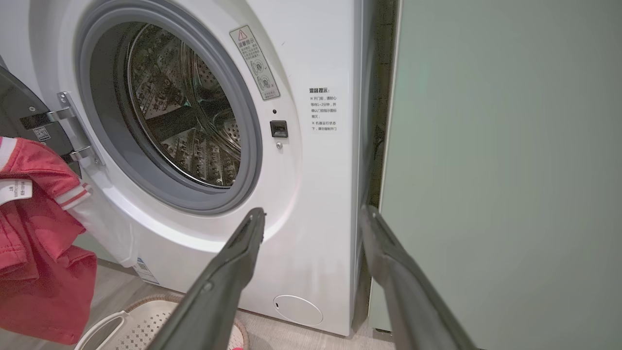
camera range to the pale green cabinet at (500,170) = 9.8 inches
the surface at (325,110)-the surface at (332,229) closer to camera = The surface at (325,110)
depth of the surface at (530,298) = 12.9 inches
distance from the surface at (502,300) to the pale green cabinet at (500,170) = 9.1 inches
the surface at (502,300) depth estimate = 13.6 inches
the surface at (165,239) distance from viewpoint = 19.9 inches
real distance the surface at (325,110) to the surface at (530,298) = 15.7 inches
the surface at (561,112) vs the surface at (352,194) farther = The surface at (352,194)
